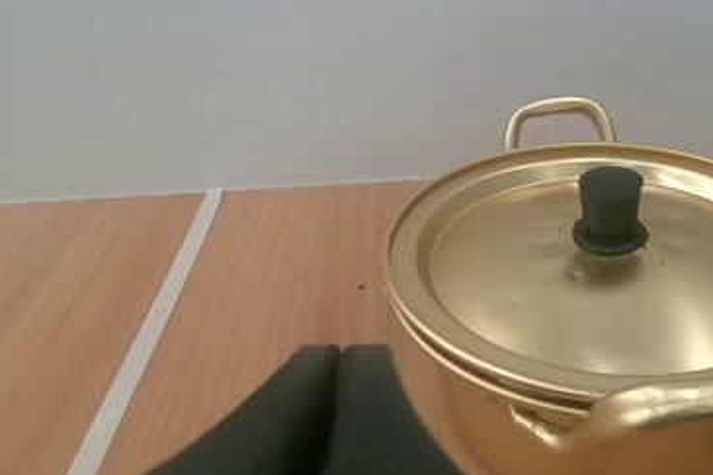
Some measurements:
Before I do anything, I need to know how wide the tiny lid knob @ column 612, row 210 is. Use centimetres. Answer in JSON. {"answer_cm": 2.1}
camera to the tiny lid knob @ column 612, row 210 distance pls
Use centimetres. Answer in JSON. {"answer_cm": 27.3}
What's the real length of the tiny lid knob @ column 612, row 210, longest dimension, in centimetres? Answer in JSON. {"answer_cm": 3.3}
